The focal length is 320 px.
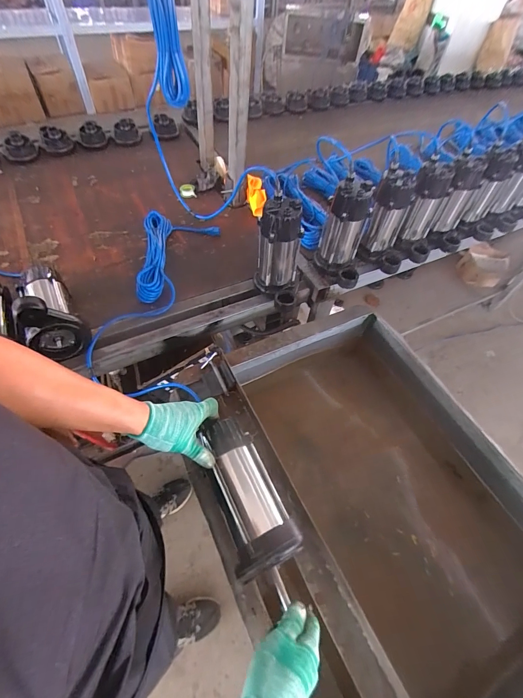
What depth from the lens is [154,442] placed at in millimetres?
467

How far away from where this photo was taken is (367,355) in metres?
0.903

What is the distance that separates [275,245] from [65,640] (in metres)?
0.739

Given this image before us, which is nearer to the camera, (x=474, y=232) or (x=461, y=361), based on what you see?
(x=474, y=232)

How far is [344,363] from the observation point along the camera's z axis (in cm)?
93.9

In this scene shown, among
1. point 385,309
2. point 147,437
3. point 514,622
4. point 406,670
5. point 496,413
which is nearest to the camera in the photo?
point 147,437

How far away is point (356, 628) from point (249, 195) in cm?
110.7

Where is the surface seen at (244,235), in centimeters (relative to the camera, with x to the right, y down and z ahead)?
(-5.3, -35.4, 100.0)

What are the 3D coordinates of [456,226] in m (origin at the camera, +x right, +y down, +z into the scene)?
(0.603, -0.379, 0.994)

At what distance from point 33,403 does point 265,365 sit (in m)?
0.510

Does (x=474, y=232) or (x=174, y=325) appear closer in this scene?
(x=174, y=325)

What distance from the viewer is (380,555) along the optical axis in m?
0.696

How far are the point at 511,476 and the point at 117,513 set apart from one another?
730mm

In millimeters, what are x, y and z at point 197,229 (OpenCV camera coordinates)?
(-205, -380, 1019)

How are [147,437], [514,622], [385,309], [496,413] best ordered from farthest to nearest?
[385,309], [496,413], [514,622], [147,437]

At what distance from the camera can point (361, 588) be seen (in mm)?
651

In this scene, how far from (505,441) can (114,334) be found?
5.587 feet

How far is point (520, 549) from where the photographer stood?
67.9 cm

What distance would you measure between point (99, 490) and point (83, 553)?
8.3cm

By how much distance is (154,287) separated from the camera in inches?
31.59

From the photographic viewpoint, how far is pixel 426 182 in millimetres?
828

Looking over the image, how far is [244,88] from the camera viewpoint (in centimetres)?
83.4
